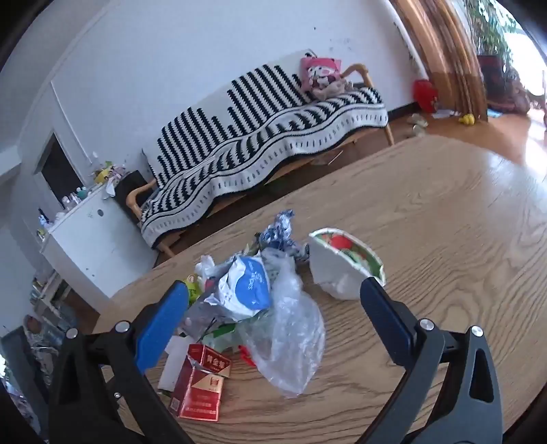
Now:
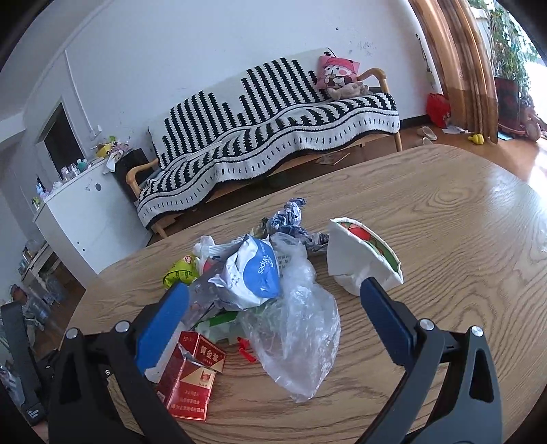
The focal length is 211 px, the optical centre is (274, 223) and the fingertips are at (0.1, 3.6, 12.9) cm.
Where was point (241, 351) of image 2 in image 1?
[243, 357]
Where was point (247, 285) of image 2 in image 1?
[240, 300]
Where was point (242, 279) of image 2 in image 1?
[235, 296]
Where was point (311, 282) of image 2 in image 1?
[299, 292]
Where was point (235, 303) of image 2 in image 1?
[230, 317]
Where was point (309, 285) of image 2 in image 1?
[296, 294]
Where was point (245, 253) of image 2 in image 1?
[235, 273]
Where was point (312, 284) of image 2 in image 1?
[299, 293]
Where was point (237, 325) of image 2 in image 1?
[237, 334]
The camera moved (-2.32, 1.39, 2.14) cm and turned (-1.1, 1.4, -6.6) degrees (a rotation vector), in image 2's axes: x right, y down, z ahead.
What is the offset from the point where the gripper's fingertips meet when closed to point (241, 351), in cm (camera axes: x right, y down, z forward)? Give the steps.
Same point in image 1: (243, 357)
Lens distortion: too large to triangulate
Depth by eye ~ 18.0 cm
Right of the camera ~ -3.4 cm
Down from the camera ~ 12.7 cm
Offset = (right, down, depth) - fingertips = (-3.4, 12.7, 18.0) - (0.1, 3.6, 12.9) = (-3.5, 9.1, 5.1) cm
Between the fingers? no
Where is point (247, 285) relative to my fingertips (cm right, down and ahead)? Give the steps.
Same point in image 1: (240, 300)
Lens distortion: too large to triangulate
Depth by eye ~ 16.1 cm
Right of the camera ~ -2.1 cm
Down from the camera ~ 4.9 cm
Offset = (right, down, depth) - fingertips = (-2.1, 4.9, 16.1) - (0.1, 3.6, 12.9) = (-2.2, 1.3, 3.2) cm
Between the fingers? no
